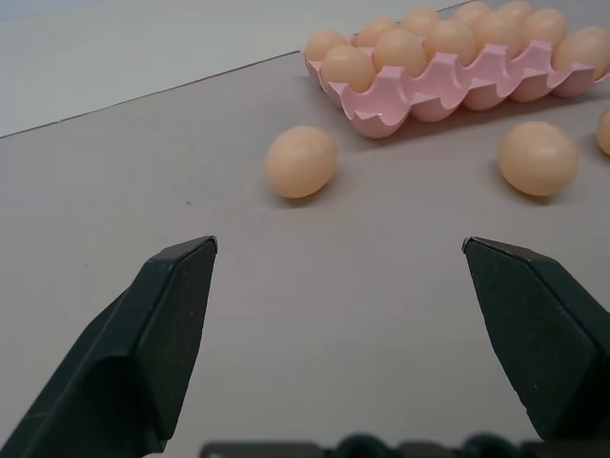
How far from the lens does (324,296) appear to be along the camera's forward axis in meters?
0.18

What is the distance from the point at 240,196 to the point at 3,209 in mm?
153

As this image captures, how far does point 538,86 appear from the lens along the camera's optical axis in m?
0.27

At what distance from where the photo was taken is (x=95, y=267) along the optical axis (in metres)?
0.20

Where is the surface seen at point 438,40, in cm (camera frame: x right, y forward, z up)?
(10.4, 29.0, 14.8)

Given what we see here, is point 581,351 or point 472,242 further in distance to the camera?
point 472,242

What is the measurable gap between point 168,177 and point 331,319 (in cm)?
15.3

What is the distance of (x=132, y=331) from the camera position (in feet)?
0.20

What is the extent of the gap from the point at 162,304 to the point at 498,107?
314mm

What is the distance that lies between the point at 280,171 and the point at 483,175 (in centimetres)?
13.0

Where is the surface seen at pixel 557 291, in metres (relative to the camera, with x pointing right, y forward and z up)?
(0.047, 0.069, -0.011)

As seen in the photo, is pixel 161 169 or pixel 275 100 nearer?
pixel 161 169

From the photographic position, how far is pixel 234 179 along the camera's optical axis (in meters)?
0.25

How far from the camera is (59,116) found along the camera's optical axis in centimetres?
32.2

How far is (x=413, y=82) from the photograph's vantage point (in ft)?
0.92

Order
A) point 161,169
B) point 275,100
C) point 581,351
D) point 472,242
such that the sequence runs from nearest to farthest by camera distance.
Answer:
point 581,351 → point 472,242 → point 161,169 → point 275,100

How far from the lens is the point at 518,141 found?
0.700 feet

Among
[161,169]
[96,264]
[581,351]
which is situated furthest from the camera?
[161,169]

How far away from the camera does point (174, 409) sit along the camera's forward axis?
7.1 cm

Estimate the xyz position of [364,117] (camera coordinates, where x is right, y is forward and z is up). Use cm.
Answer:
(3.9, 24.5, 7.4)

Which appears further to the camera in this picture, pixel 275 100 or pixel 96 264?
pixel 275 100

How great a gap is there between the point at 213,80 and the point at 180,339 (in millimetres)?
334
